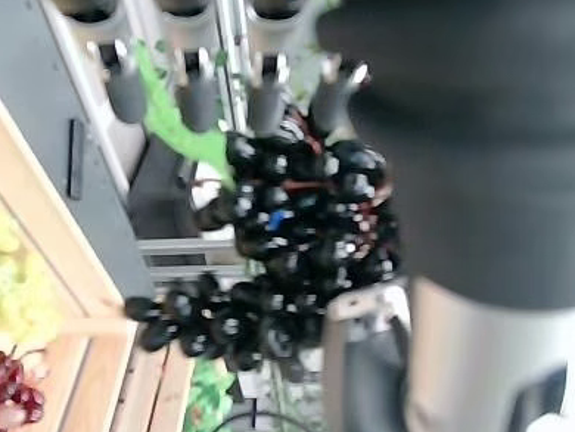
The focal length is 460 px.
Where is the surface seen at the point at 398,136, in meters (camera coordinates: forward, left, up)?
(0.068, -0.015, 0.011)

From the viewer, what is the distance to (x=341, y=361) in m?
0.215

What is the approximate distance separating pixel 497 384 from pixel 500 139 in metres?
0.051

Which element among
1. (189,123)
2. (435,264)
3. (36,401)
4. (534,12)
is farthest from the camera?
(36,401)

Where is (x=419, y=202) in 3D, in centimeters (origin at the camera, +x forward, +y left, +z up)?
(7.3, -2.0, 0.2)

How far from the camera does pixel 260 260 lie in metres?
0.255

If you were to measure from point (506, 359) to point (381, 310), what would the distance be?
0.439ft

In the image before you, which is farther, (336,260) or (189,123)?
(336,260)

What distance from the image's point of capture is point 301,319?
24.0cm

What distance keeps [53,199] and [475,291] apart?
0.537 metres

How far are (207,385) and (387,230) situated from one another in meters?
1.043

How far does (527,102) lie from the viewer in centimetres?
5.4

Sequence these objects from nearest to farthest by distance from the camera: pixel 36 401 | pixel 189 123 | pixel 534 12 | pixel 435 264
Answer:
pixel 534 12
pixel 435 264
pixel 189 123
pixel 36 401

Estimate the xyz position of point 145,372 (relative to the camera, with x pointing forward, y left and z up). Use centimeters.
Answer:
(111.8, 36.3, -39.7)

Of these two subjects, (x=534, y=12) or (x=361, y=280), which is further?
(x=361, y=280)

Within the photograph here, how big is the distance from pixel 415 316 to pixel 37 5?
883 millimetres

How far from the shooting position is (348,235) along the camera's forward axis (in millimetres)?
239

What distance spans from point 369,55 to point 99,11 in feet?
0.245

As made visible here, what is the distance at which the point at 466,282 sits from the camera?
0.075 metres

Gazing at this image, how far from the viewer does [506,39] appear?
0.050 m

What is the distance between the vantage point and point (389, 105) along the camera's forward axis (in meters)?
0.067

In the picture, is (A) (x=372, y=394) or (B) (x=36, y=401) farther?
(B) (x=36, y=401)

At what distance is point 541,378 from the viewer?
0.274 ft
